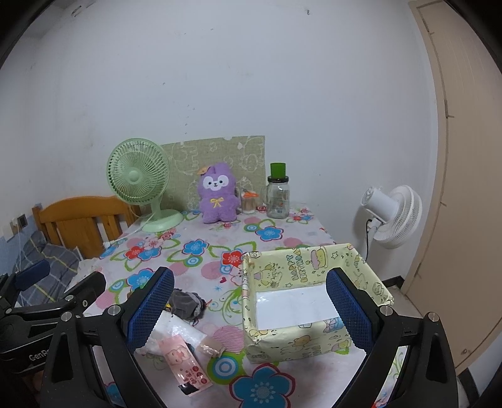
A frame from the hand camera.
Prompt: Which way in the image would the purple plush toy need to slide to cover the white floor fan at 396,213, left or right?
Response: Right

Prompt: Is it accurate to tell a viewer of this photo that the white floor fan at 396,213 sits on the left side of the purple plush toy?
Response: No

